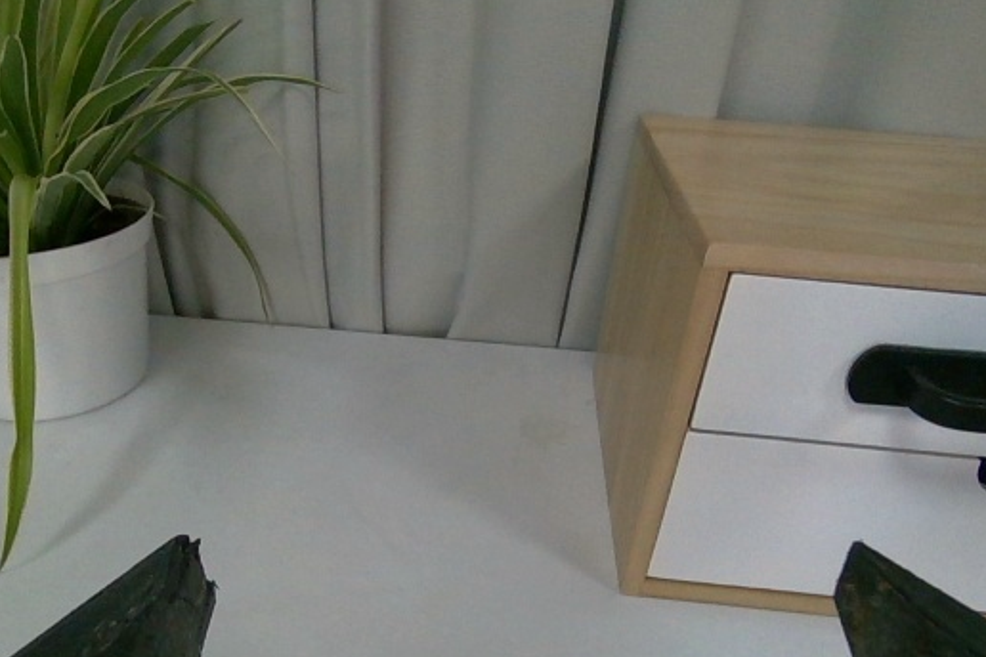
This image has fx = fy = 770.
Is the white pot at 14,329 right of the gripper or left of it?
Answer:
Left.
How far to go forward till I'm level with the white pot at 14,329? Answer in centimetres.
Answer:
Roughly 29.4 cm.
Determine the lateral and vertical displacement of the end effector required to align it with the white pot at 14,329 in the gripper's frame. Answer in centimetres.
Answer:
Left 23.5 cm, down 8.8 cm.
